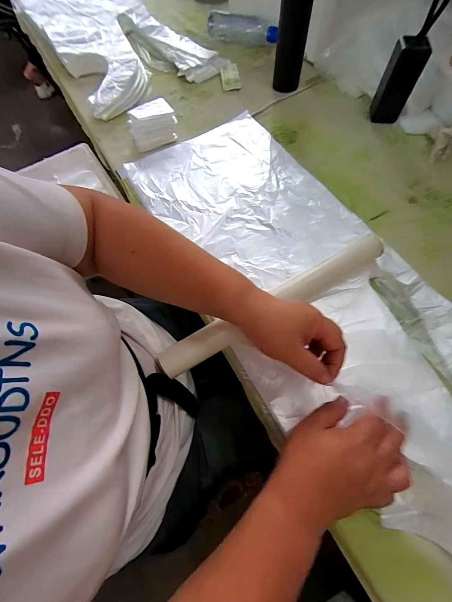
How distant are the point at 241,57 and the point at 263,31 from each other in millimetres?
78

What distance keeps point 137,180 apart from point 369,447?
56.7 cm

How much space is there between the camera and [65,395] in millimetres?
209

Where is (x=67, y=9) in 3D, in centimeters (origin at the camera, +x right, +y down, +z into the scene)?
(-50.4, -92.9, 84.9)

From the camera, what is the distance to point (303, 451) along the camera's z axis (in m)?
0.261

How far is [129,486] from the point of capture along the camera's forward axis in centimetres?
23.9

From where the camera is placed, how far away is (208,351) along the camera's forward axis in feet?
1.166

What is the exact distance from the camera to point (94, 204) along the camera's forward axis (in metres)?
0.286

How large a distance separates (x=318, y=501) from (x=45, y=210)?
0.356 meters

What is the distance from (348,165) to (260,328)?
44.2 cm

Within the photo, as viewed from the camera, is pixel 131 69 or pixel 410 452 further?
pixel 131 69

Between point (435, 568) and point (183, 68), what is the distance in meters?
1.037

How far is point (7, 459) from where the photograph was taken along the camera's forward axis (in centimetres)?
17.1

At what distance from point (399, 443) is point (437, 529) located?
0.103 m

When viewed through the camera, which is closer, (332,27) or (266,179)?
(266,179)

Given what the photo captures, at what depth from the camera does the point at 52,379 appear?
0.656 ft

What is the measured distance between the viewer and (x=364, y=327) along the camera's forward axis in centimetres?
37.6

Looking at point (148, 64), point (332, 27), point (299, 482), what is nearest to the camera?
point (299, 482)

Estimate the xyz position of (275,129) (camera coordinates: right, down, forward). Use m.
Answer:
(0.114, -0.397, 0.617)

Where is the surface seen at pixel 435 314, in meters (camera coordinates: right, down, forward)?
(0.303, 0.019, 0.386)

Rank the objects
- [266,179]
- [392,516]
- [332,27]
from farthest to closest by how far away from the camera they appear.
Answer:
[332,27] → [266,179] → [392,516]

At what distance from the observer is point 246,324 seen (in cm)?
28.5
